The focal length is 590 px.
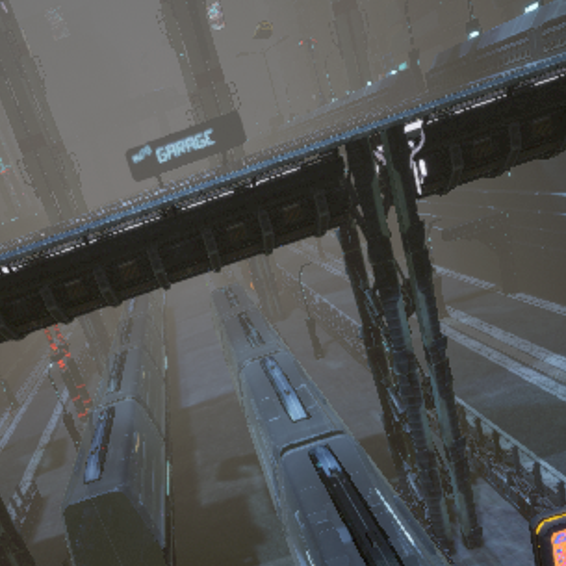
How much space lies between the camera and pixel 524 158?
15.8 meters

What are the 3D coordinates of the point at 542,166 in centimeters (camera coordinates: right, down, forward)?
(1244, -529, 3326)

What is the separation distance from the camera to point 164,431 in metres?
27.1

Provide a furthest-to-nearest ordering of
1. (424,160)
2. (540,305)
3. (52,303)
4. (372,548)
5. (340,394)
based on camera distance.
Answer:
(540,305) > (340,394) > (424,160) > (52,303) > (372,548)

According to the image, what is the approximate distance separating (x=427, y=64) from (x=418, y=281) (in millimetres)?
58537

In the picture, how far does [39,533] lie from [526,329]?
25.9m

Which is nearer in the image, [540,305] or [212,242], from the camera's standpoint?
[212,242]

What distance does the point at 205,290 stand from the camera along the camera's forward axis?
239 feet

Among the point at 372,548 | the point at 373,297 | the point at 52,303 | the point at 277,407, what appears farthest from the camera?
the point at 277,407

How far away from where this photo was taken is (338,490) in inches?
504

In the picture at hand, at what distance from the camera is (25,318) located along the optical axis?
13.7m

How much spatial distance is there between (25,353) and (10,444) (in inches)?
1153

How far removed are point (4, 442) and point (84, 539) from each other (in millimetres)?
24253

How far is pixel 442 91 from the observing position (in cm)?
4092

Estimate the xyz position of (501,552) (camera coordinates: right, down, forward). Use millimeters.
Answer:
(6226, 7787, 17054)

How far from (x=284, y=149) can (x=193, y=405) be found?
1879cm

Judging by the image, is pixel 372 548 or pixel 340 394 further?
pixel 340 394

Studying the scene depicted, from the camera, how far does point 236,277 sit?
68806mm

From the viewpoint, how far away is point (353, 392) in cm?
3029

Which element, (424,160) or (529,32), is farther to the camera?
(529,32)

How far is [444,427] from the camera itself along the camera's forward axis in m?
16.5

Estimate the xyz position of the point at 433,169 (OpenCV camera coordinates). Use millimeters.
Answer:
(3259, -2383, 14875)

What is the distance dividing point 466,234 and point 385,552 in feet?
93.3
